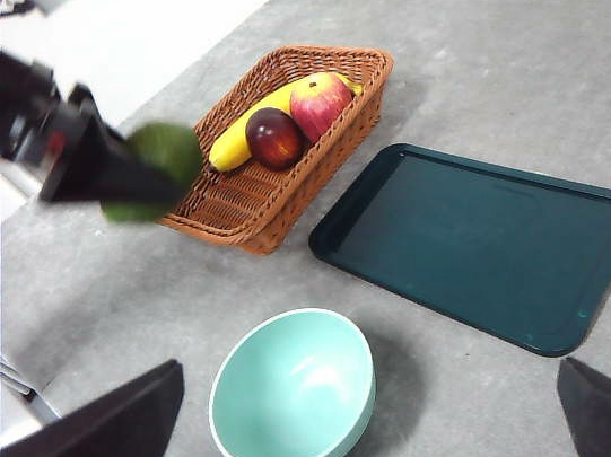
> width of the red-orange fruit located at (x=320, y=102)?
I'd estimate 6.5 cm.
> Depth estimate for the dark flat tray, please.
Close to 44.1 cm.
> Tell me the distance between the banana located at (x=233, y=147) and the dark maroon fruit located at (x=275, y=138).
Roughly 6.3 cm in a straight line.
